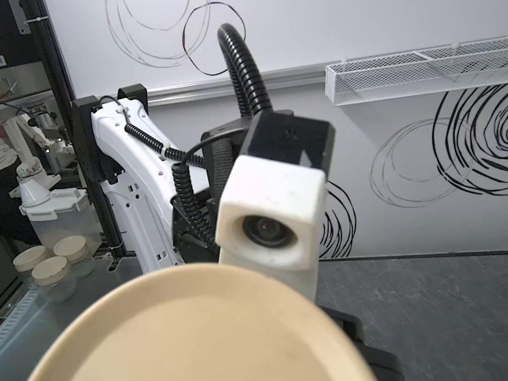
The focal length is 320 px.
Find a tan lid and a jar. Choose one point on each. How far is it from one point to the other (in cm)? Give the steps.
Tan lid: at (34, 254), depth ≈ 80.6 cm
Jar: at (72, 248), depth ≈ 80.4 cm
Offset across the image ≈ 9.8 cm
Depth offset = 80.6 − 80.4 = 0.2 cm
Distance = √(offset across the image² + depth offset²) = √(9.8² + 0.2²) = 9.8 cm
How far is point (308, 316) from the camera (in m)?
0.071
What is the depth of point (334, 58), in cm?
60.4
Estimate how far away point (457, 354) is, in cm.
51.9
